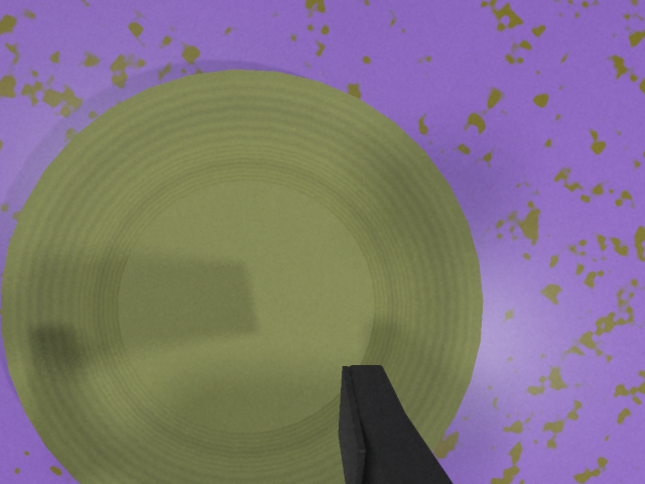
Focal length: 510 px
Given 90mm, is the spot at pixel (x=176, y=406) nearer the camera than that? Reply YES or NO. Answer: NO
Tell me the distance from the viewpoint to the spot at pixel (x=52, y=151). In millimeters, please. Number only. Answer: 172
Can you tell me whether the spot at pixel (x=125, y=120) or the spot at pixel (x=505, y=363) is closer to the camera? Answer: spot at pixel (x=125, y=120)
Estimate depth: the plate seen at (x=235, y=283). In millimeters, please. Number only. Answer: 180
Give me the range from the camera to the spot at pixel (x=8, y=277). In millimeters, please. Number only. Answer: 160
